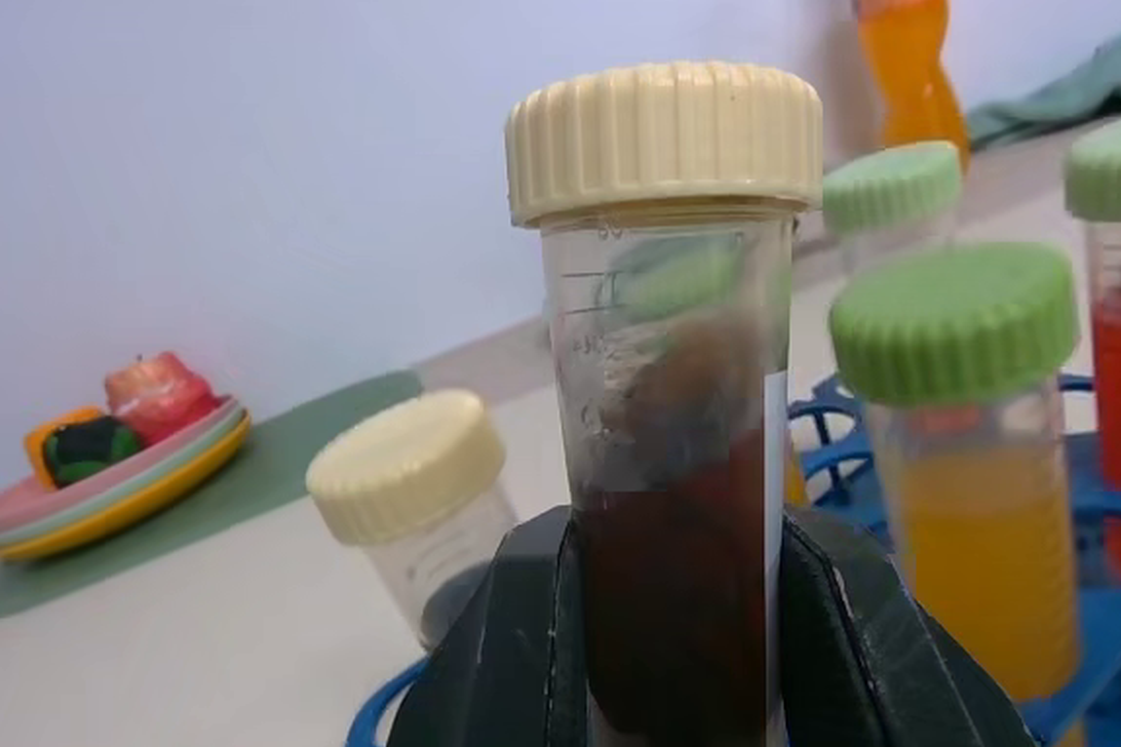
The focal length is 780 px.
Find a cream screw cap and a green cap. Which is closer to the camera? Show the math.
Cream screw cap: at (420, 459), depth ≈ 13.0 cm
Green cap: at (966, 322), depth ≈ 10.5 cm
Compare the depths: 10.5 < 13.0
Answer: green cap
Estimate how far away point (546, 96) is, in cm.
6.9
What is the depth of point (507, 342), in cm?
62.5
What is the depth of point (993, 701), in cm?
6.3
